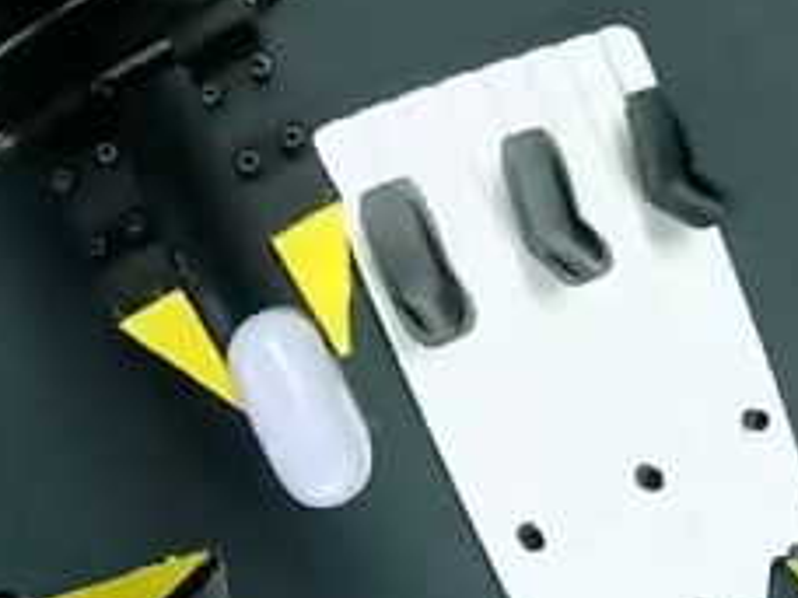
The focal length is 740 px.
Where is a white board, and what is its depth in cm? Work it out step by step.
Position in the image: (579, 389)
Opposite edges: (428, 427), (745, 295)
Span in pixels = sqrt((745 - 428)^2 + (427 - 295)^2) = 343 px
Actual span: about 16.1 cm
Depth = focal length * actual span / span in pixels = 740 * 16.1 / 343 = 34.7 cm
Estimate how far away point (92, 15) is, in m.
0.154
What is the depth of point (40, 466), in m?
0.287
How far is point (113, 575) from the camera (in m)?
0.292
